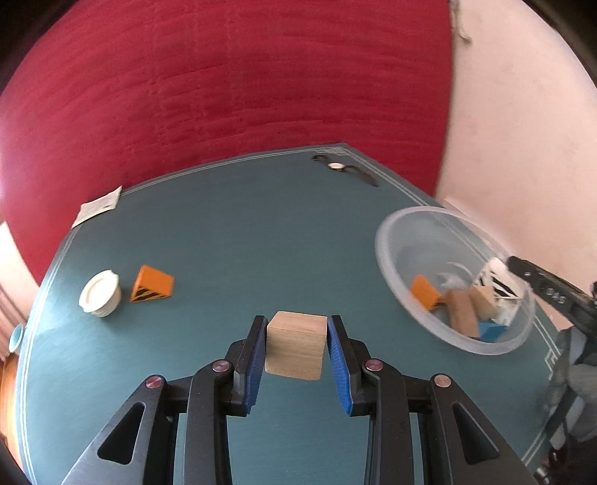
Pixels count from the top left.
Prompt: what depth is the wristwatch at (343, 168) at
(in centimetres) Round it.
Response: 45cm

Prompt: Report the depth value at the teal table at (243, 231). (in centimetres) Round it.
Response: 31cm

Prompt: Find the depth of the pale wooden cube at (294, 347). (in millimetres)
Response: 107mm

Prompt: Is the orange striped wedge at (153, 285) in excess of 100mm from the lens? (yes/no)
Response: yes

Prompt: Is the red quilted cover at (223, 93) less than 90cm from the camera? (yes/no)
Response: yes

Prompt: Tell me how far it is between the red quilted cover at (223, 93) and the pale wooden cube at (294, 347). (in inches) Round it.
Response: 23in

